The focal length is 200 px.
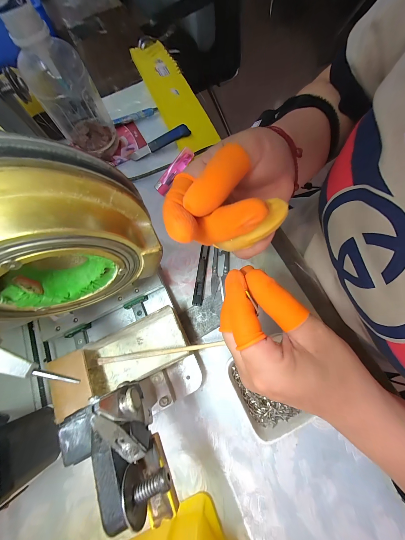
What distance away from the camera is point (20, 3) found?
19.4 centimetres

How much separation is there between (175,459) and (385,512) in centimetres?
19.7

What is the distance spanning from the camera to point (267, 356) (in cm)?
10.8

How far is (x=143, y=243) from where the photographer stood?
4.98 inches

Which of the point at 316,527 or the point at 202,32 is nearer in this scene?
the point at 316,527

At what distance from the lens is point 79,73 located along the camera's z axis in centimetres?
25.6

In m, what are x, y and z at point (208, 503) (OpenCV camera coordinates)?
(0.006, 0.224, 0.190)

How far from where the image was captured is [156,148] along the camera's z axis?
33.4 cm

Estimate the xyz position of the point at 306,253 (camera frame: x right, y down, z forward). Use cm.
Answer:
(14.0, -2.3, 26.6)

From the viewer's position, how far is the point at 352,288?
0.197 m

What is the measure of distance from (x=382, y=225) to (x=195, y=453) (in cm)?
27.4

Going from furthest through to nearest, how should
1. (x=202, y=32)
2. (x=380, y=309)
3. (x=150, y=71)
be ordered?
(x=202, y=32)
(x=150, y=71)
(x=380, y=309)

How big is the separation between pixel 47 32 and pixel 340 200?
14.30 inches

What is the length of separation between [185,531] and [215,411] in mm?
93

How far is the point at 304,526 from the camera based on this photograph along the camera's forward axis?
0.184 metres

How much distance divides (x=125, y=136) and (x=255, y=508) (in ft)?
1.751

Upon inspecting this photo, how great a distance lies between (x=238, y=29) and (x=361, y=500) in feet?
3.899

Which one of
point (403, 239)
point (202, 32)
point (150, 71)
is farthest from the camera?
point (202, 32)

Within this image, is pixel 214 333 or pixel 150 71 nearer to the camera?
pixel 214 333

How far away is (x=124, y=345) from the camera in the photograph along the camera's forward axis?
221 mm

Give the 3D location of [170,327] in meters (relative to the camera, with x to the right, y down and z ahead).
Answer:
(-0.036, 0.065, 0.226)

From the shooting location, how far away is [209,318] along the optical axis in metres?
0.245

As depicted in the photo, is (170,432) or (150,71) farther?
(150,71)
